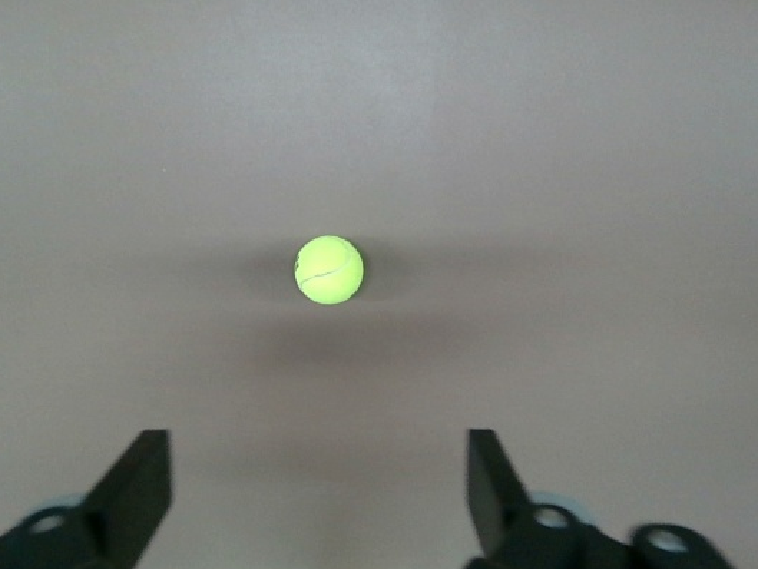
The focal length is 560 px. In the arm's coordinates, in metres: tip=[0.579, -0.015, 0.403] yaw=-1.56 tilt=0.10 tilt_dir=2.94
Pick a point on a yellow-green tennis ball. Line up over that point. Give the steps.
Yellow-green tennis ball: at (328, 261)
Where the gripper would land: (352, 222)
Error right in the image ~ -0.020 m
Error up in the image ~ -0.026 m
Image right, in the arm's axes = (cos(yaw), sin(yaw)) = (cos(-1.56), sin(-1.56)) = (0.011, -1.000)
Image up, in the arm's axes = (-sin(yaw), cos(yaw)) = (1.000, 0.011)
Move = error right * image right + error up * image up = -0.020 * (0.011, -1.000) + (-0.026) * (1.000, 0.011) = (-0.026, 0.020) m
New position = tip + move = (0.579, -0.015) + (-0.026, 0.020) = (0.553, 0.005) m
Distance to move = sqrt((-0.026)**2 + 0.020**2) = 0.033 m
Lined up before the move (within 0.02 m)? 0.033 >= 0.02, so no
